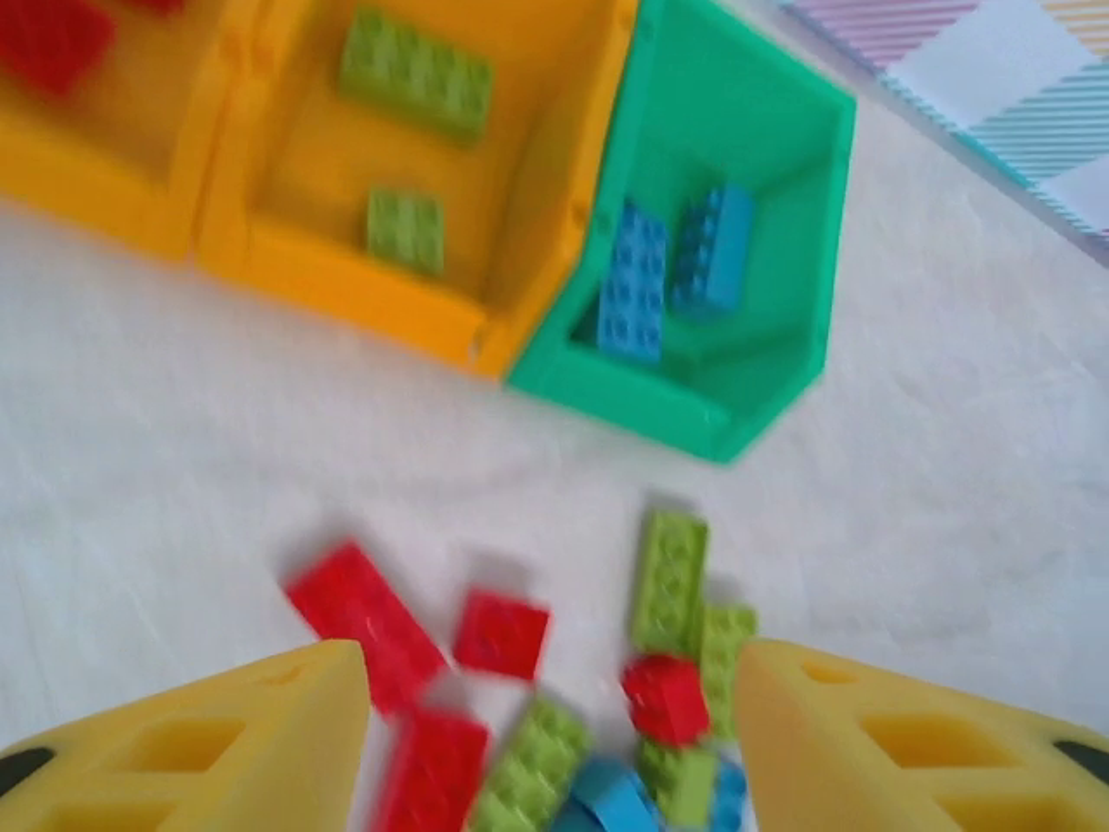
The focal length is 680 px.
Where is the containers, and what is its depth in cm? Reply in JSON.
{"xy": [676, 408], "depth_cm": 29.8}
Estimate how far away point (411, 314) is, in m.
0.256
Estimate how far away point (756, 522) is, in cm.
36.4
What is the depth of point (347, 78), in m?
0.277
